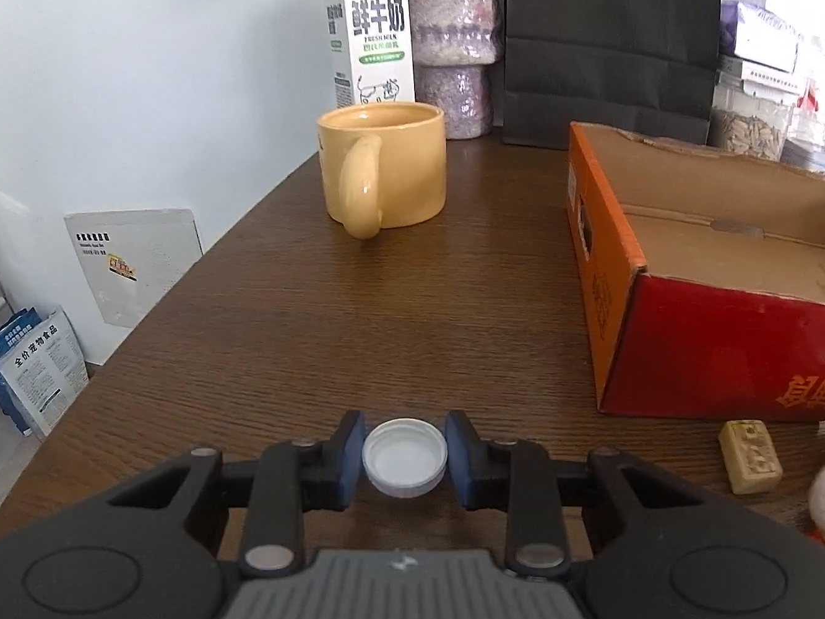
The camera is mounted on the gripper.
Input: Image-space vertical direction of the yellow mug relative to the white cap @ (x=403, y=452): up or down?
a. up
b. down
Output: a.
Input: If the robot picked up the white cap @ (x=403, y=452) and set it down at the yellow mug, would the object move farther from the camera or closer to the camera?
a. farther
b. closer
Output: a.
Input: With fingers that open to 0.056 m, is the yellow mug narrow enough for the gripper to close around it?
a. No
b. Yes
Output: a.
